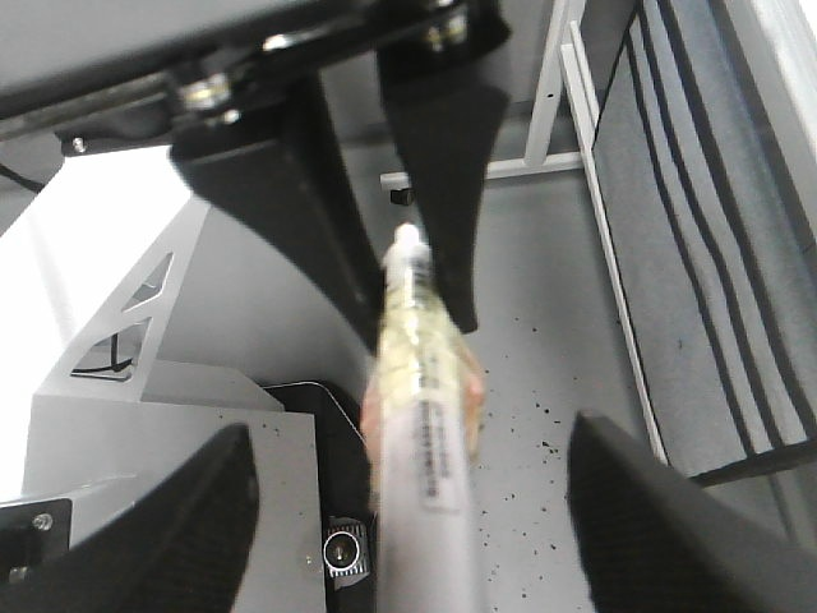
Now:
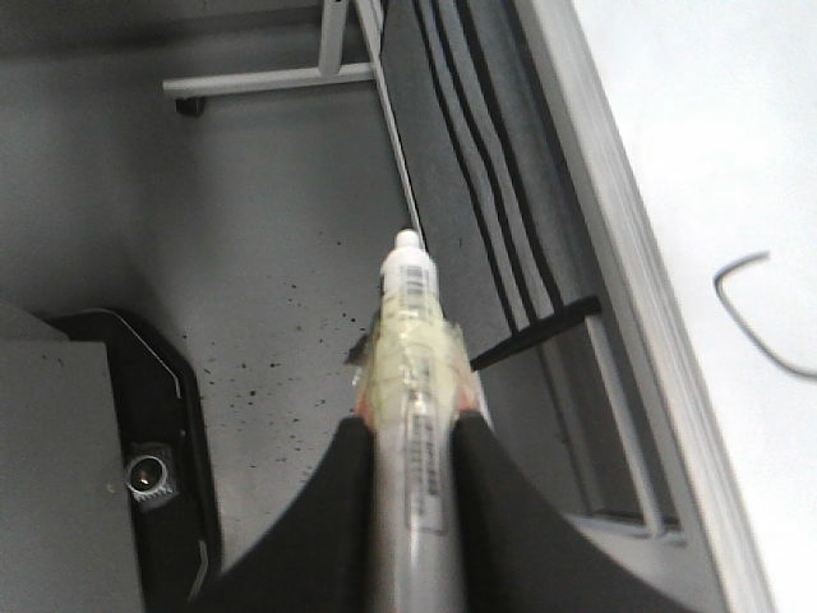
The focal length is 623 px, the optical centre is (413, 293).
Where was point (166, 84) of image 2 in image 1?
[383, 177]
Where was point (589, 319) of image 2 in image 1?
out of view
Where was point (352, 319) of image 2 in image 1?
[546, 411]
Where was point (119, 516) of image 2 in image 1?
[315, 591]
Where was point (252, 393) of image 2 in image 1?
hidden
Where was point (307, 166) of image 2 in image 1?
[506, 252]
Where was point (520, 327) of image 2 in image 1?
[759, 449]
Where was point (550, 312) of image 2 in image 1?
[802, 438]
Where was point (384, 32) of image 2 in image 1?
[599, 126]
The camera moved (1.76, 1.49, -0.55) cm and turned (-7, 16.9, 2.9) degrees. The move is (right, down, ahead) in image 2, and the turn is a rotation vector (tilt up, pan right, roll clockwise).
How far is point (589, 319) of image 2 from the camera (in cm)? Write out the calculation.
Same point in image 1: out of view, so can't triangulate
Depth by eye ≈ 41.0 cm
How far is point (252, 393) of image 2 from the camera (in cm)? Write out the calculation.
Same point in image 1: hidden, so can't triangulate
Depth by eye ≈ 104.4 cm
